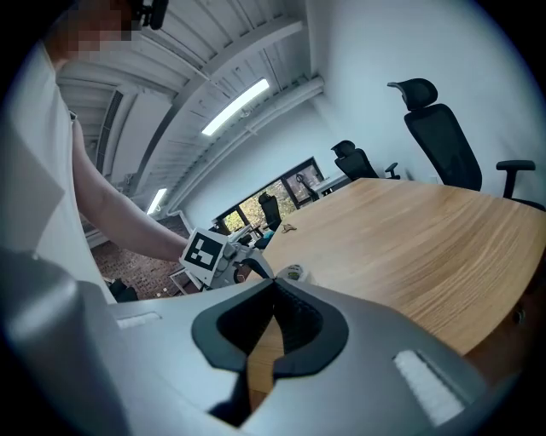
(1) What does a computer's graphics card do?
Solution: It processes and produces the images that are shown on a display.
(2) Camera distance of the point at (319, 143)? I need it in m.
Solution: 2.52m
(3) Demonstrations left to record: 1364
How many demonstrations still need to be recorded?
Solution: There are 1364 demonstrations left to record.
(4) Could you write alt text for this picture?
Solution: A wide-angle gripper view of a wooden table in an office, with black chairs around the room and a person at the left.
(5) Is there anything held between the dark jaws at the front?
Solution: No, nothing visible
(6) Camera distance of the spot near (293, 273)? I need it in m.
Solution: 0.31m
(7) The point at (240, 189) is how far from the camera? I need it in m.
Solution: 3.37m
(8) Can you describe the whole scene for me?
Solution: A gripper with dark jaws is in the foreground, beside a large wooden table with a few small items on it. A person in a white top stands at the left, near a device bearing a black-and-white square marker. Black office chairs, white walls, windows and a ceiling with bright lights fill the background.
